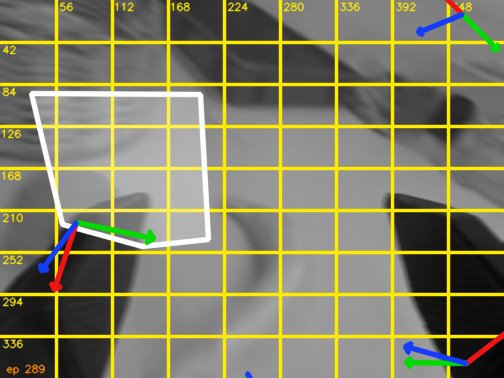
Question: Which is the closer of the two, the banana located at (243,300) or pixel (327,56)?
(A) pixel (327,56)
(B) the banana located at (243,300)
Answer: (B)

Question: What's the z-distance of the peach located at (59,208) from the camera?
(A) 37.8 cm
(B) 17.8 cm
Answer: (B)

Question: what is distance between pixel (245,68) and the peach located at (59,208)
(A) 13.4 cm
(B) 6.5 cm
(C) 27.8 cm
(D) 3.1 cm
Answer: (C)

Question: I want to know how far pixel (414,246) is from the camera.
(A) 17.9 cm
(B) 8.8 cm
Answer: (B)

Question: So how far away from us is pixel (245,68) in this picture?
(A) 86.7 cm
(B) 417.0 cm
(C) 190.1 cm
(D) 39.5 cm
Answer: (D)

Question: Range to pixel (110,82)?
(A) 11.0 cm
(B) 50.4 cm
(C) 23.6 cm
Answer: (C)

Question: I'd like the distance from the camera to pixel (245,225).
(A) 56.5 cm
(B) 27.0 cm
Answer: (B)

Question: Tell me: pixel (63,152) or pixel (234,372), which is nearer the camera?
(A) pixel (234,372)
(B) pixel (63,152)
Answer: (A)

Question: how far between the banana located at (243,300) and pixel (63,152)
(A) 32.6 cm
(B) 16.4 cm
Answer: (B)

